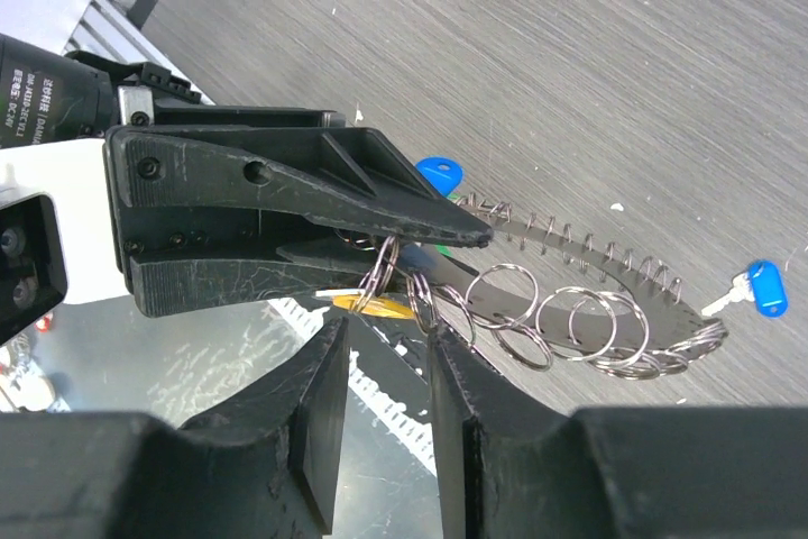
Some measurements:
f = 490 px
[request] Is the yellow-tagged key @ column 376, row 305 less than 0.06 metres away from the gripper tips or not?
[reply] yes
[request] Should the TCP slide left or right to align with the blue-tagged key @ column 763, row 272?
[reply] right
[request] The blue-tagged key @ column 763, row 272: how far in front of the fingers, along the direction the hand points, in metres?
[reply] 0.181
